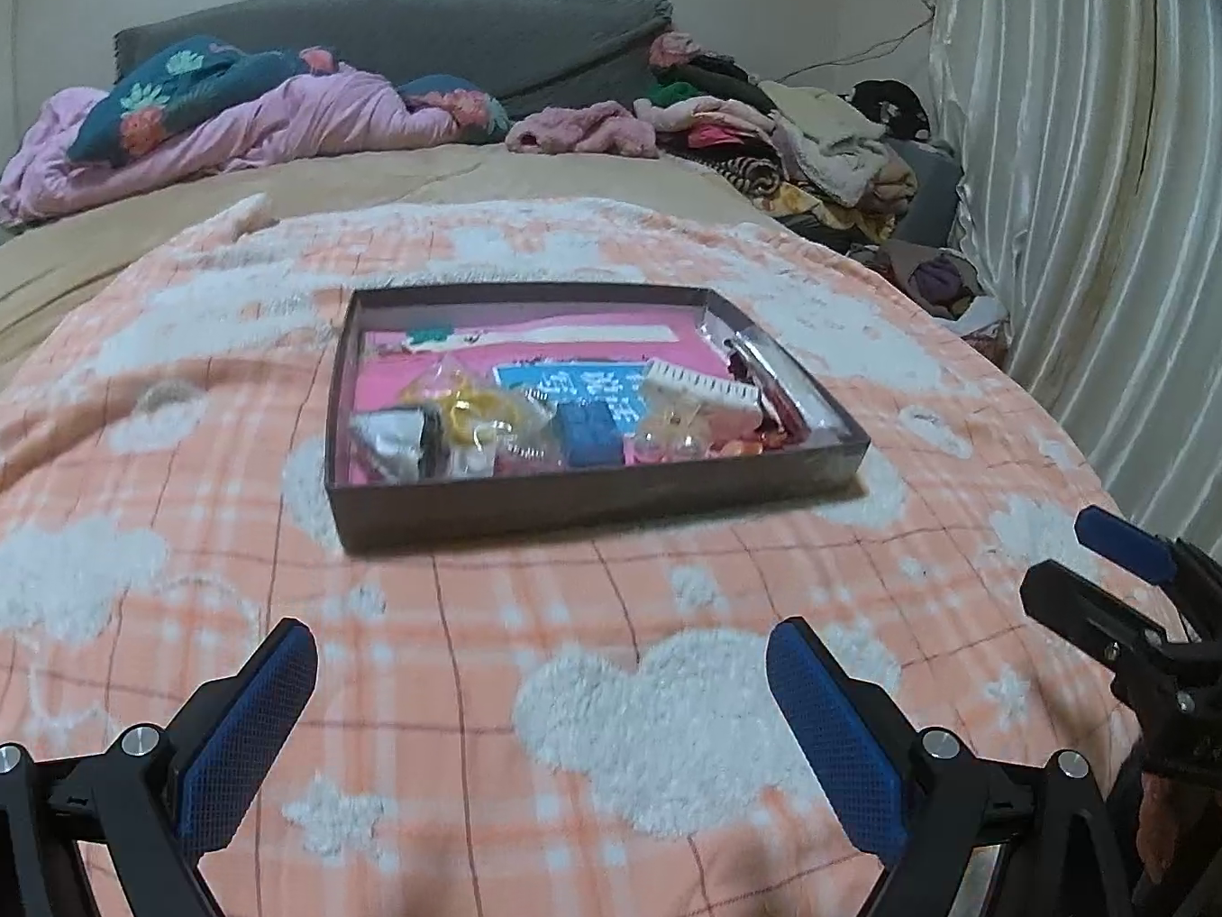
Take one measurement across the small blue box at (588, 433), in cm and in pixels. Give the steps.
True span ≈ 3.2 cm
Edge pixels: (558, 436), (619, 432)
Span in the image = √((619 − 558)² + (436 − 432)²) = 61 px
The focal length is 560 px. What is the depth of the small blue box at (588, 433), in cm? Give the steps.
Distance from the camera = focal length × true span ÷ span in the image = 560 × 3.2 ÷ 61 = 29.4 cm
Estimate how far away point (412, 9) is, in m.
1.42
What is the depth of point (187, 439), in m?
0.29
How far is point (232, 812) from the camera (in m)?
0.07
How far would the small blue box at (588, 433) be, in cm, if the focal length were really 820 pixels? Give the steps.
Distance from the camera = focal length × true span ÷ span in the image = 820 × 3.2 ÷ 61 = 43.0 cm
